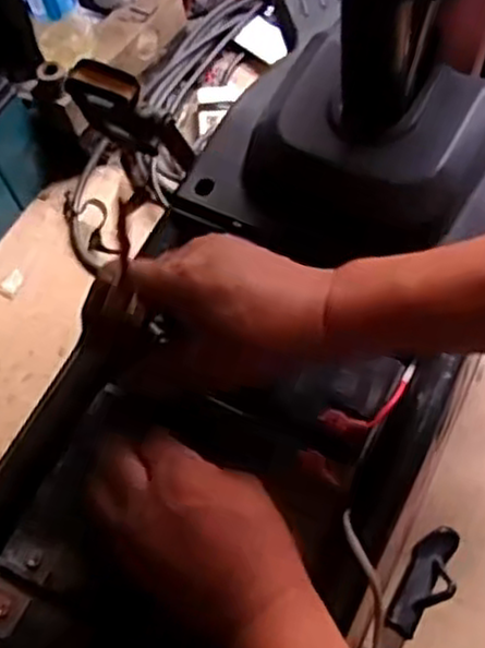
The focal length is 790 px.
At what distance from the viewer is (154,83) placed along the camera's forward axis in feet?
3.635

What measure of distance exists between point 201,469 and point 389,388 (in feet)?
0.481

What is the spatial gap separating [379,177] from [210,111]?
1.887 feet

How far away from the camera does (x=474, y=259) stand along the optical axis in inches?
15.80

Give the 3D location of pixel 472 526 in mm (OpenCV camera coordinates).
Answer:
(232, 203, 783)

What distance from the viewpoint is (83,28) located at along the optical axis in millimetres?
1013

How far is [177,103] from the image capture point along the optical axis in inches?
44.04

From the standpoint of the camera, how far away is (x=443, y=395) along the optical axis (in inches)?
19.97

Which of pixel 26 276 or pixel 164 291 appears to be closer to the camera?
pixel 164 291

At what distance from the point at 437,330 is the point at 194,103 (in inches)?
30.93

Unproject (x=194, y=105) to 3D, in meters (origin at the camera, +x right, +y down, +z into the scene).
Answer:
(-0.066, -0.309, 1.106)

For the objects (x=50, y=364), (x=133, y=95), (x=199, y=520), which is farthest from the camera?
(x=50, y=364)

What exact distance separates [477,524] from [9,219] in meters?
0.677

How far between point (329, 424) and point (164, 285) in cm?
15.2

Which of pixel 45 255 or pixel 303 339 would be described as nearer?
pixel 303 339

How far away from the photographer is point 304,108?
1.855 feet

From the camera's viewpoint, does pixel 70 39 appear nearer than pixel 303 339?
No

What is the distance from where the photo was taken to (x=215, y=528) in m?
0.428

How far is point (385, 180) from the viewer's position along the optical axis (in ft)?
1.751

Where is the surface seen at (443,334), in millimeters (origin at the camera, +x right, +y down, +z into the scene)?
(107, 5, 411)

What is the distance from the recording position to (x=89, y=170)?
1056mm

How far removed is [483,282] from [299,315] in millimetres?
104

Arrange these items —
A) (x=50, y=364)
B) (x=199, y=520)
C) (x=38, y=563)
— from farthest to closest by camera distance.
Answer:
(x=50, y=364)
(x=38, y=563)
(x=199, y=520)
